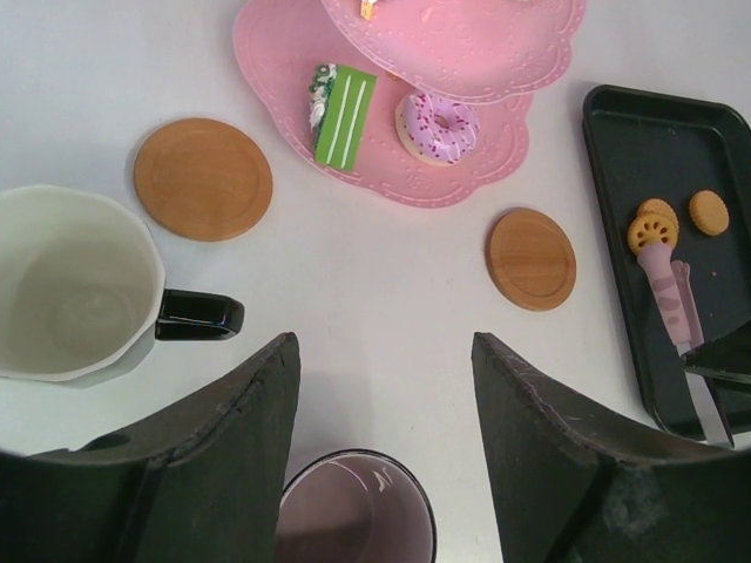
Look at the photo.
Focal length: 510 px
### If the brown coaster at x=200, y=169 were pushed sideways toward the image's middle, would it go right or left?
right

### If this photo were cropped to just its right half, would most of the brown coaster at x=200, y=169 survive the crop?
no

